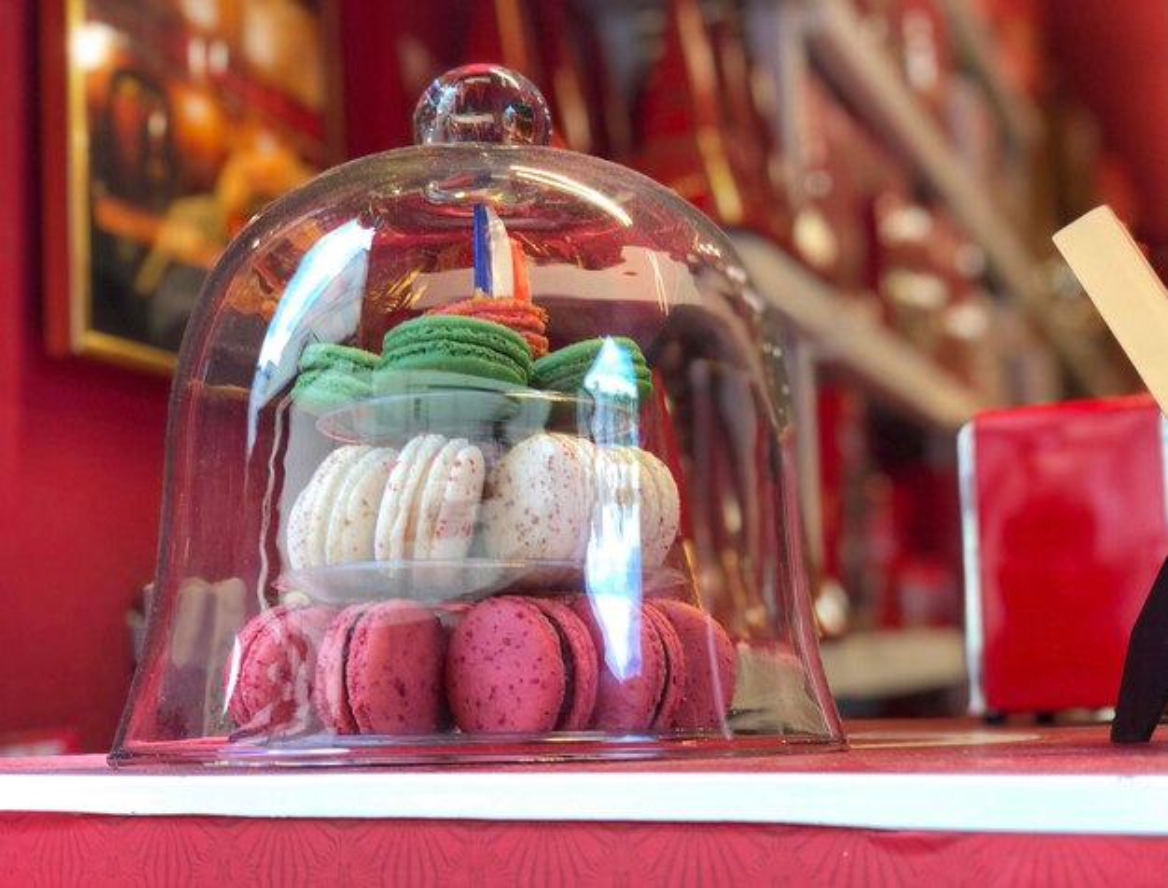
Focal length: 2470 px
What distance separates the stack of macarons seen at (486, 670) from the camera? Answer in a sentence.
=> From the lens, the stack of macarons seen at (486, 670) is about 774mm away.
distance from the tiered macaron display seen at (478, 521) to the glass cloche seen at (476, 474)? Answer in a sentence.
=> Measured point to point, the tiered macaron display seen at (478, 521) and the glass cloche seen at (476, 474) are 15mm apart.
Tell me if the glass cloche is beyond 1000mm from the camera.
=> no
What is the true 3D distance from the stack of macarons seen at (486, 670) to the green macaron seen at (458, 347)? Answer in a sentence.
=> As the crow flies, the stack of macarons seen at (486, 670) to the green macaron seen at (458, 347) is 111mm.
